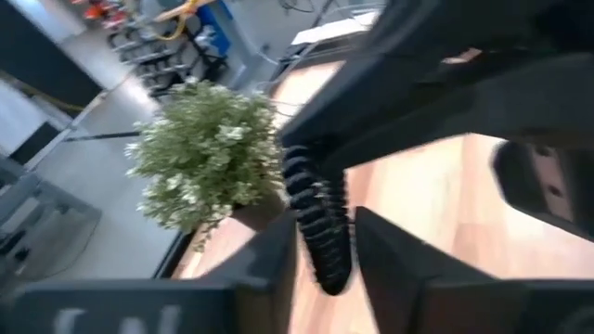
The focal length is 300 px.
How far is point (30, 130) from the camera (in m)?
3.808
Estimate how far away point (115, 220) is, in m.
2.301
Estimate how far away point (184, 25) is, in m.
2.720
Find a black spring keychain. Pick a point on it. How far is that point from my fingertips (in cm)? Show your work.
Where the fingertips would meet: pixel (327, 222), depth ≈ 11.0 cm
Black spring keychain: pixel (316, 219), depth ≈ 8.2 cm
Ahead = object depth − fingertip depth = 8.2 − 11.0 = -2.8 cm
Right of the fingertips ≈ -0.6 cm
Down from the fingertips ≈ -0.6 cm
Straight-line distance = √(ahead² + right² + down²) = √((-2.8)² + (-0.6)² + (-0.6)²) = 2.9 cm
